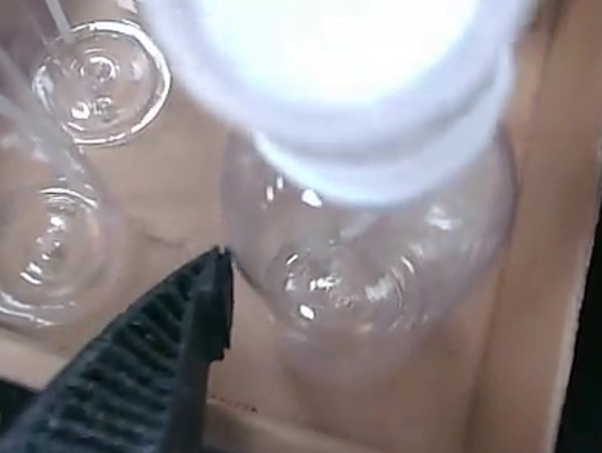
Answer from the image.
The estimated depth of the spot at pixel (88, 85) from the camera is 7.6 inches.
From the camera, the spot at pixel (131, 16) is more distant than the spot at pixel (596, 5) by 1.4 inches.
The real-world distance between the spot at pixel (131, 16) and the spot at pixel (99, 127) is approximately 1.4 inches.
Relative to the camera, the spot at pixel (94, 302) sits at a depth of 7.0 inches.
Measured from the camera, the spot at pixel (142, 33) is 7.8 inches away.
As the crow flies, the spot at pixel (596, 5) to the spot at pixel (94, 302) is 5.7 inches.
From the viewpoint of this photo, the spot at pixel (207, 171) is 7.3 inches away.
